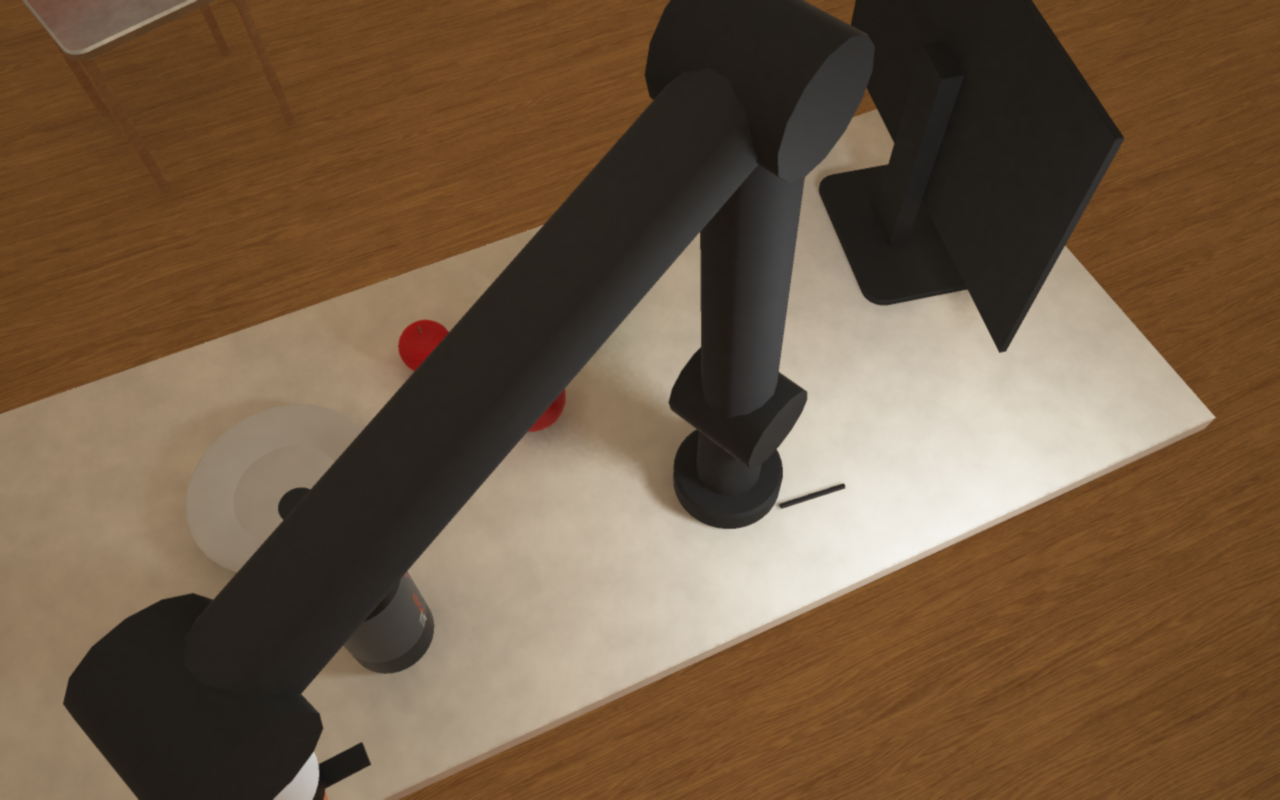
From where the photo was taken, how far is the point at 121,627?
20.37 inches

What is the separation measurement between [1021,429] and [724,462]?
1.253 ft

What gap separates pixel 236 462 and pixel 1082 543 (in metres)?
1.70

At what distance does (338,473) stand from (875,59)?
0.97 metres

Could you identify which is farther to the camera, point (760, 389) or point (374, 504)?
point (760, 389)

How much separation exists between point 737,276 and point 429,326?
53.9 cm

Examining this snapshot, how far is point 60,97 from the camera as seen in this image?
2794mm

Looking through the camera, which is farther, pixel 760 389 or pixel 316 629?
pixel 760 389

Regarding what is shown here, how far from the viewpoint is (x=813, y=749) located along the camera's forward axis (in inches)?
73.02

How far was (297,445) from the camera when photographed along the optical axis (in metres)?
1.12

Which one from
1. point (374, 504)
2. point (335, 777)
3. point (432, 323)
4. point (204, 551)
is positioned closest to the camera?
point (374, 504)

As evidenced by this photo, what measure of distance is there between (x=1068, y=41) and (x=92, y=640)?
2902 millimetres

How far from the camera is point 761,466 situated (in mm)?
1066

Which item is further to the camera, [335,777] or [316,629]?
[335,777]

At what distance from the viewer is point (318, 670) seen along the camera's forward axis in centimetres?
53.9

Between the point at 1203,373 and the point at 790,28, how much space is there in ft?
7.01

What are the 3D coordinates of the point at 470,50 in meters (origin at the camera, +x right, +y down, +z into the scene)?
(-0.498, -1.027, 2.875)

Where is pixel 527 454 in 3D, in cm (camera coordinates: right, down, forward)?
(-12.8, 6.2, 111.7)

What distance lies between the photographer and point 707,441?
3.196 ft

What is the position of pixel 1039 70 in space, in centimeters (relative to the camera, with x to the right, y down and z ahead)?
(36.3, -29.9, 88.9)

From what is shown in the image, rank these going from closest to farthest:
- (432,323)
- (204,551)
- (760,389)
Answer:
(760,389), (204,551), (432,323)

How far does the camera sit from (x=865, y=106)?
107.68 inches

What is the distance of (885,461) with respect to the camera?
1.11 meters
